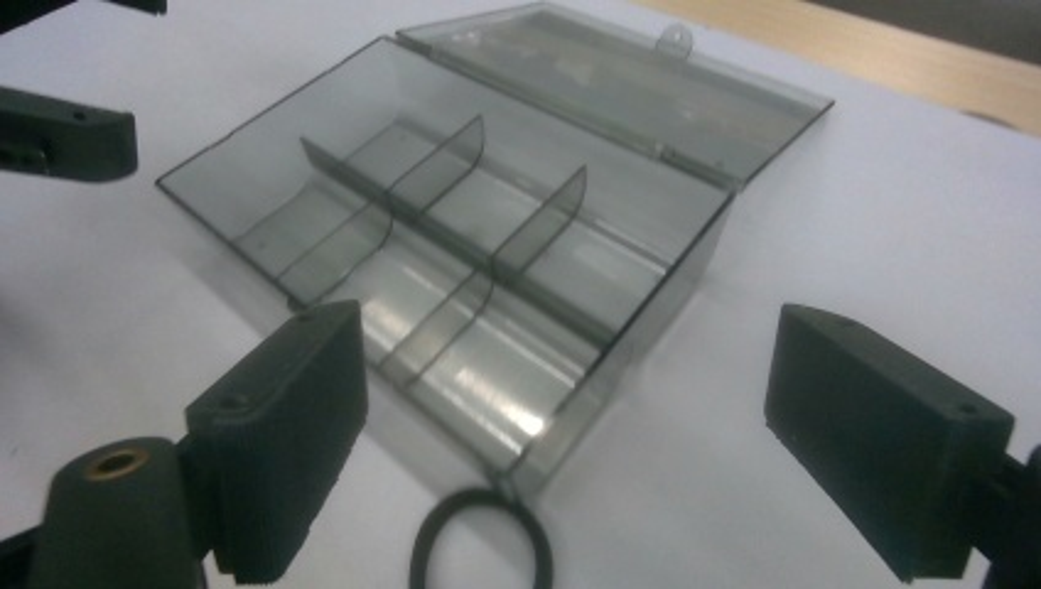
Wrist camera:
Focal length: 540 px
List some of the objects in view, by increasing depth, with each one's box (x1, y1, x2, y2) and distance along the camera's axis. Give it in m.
1. black rubber ring: [410, 488, 552, 589], 0.170 m
2. clear plastic compartment box: [160, 5, 830, 493], 0.243 m

